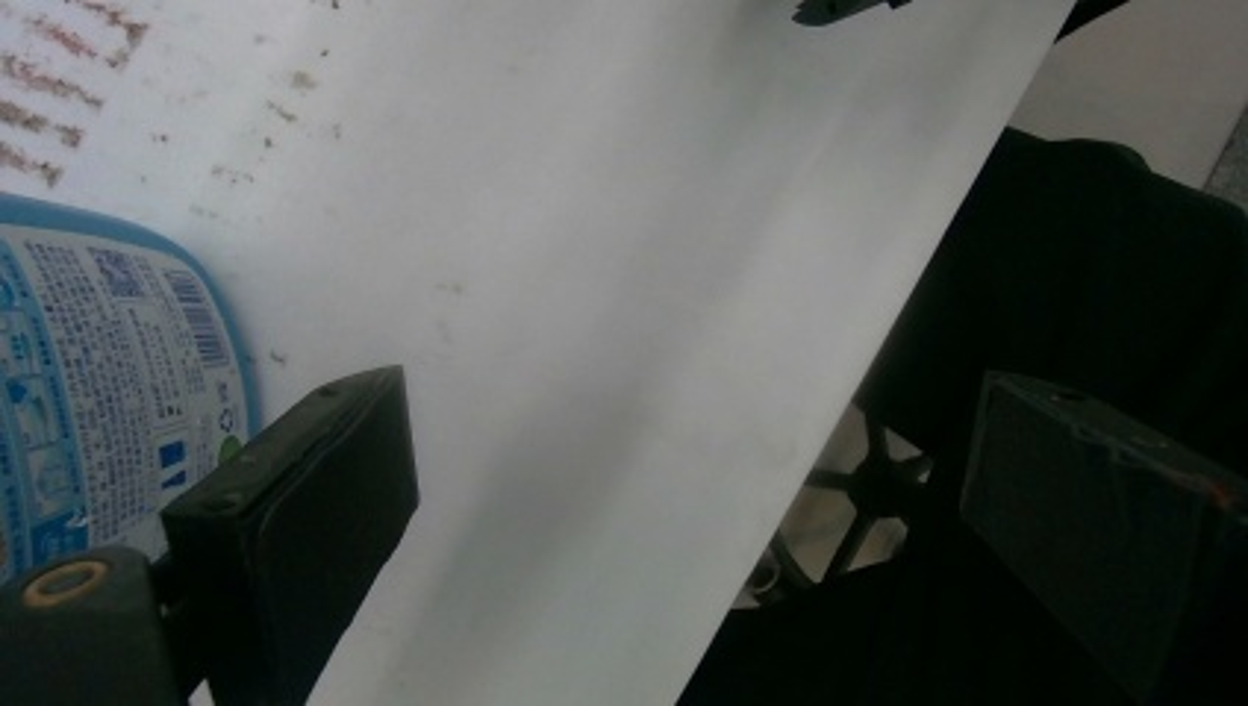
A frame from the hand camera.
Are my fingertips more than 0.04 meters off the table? Yes.
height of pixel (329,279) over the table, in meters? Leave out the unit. 0.000
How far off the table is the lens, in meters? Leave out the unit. 0.185
